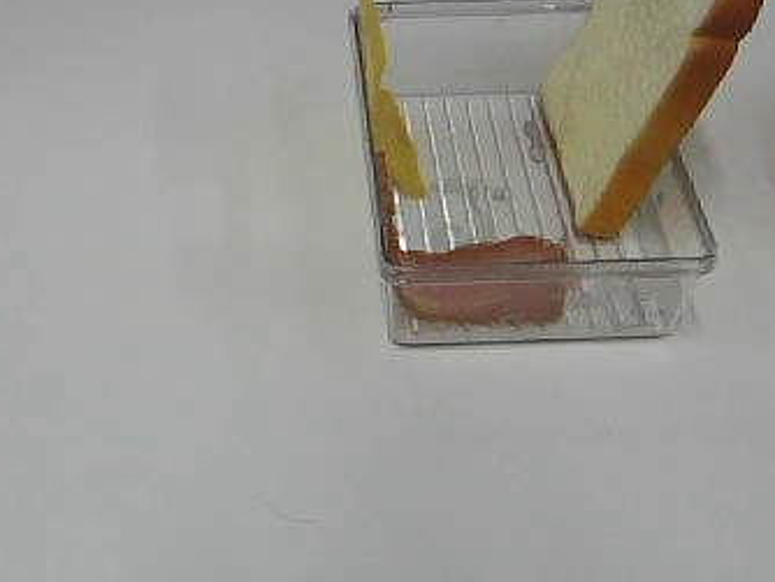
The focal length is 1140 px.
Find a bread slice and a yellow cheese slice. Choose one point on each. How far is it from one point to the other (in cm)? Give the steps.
Bread slice: pixel (629, 86), depth ≈ 49.1 cm
Yellow cheese slice: pixel (386, 117), depth ≈ 52.0 cm
Offset in the image plane ≈ 10.3 cm
Depth offset = 52.0 - 49.1 = 2.9 cm
Distance = sqrt(offset in the image plane^2 + depth offset^2) = sqrt(10.3^2 + 2.9^2) = 10.7 cm
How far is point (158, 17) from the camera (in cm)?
63.2
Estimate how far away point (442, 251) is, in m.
0.51
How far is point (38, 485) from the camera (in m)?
0.43
